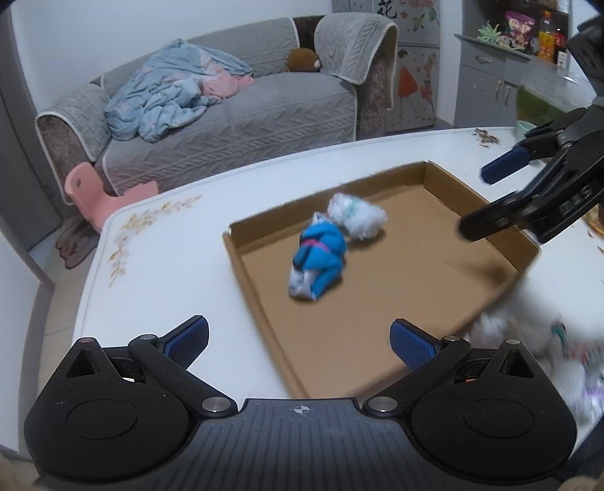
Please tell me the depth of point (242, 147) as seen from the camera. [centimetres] Roughly 112.5cm
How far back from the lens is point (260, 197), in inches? Roughly 17.9in
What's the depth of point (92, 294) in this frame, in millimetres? Roughly 352mm
